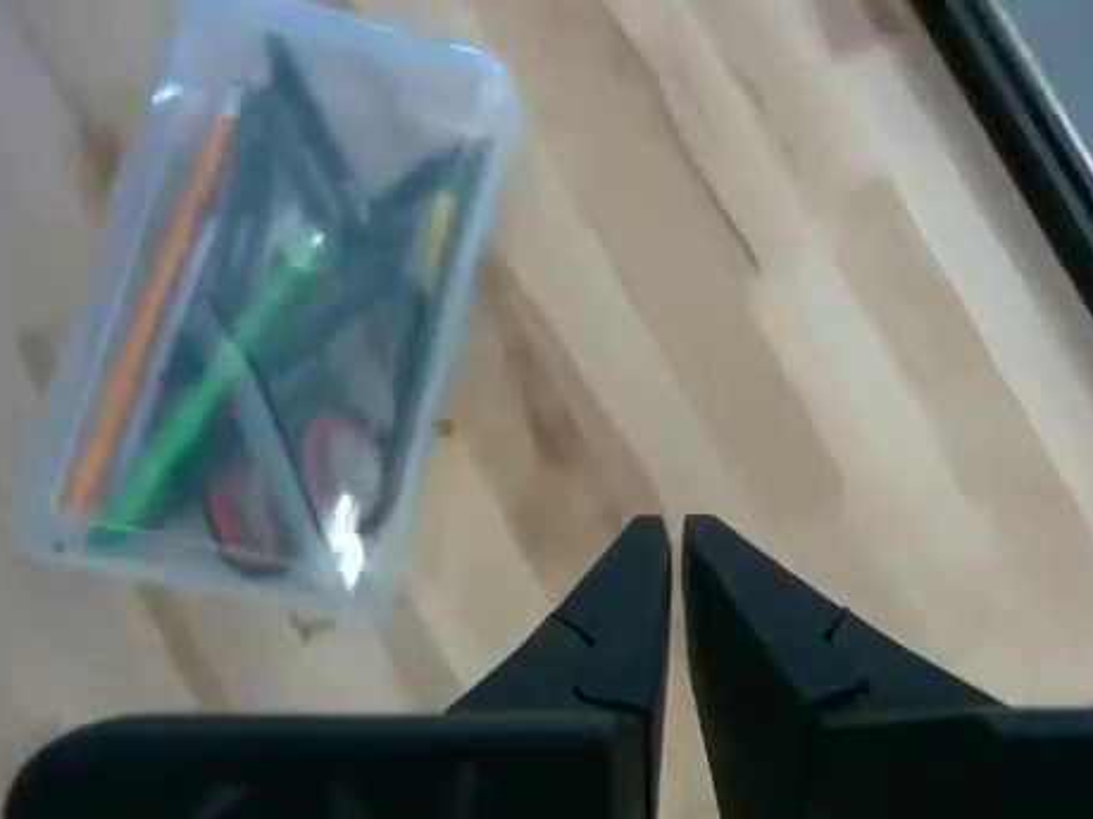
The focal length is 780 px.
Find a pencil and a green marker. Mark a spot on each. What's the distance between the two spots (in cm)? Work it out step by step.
Pencil: at (122, 389), depth ≈ 29.4 cm
Green marker: at (179, 436), depth ≈ 29.4 cm
Gap across the image ≈ 2.8 cm
Depth gap = 29.4 - 29.4 = 0.0 cm
Straight-line distance = √(gap across the image² + depth gap²) = √(2.8² + 0.0²) = 2.8 cm
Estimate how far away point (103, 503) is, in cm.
28.8
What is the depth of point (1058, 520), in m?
0.332
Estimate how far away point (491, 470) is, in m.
0.307
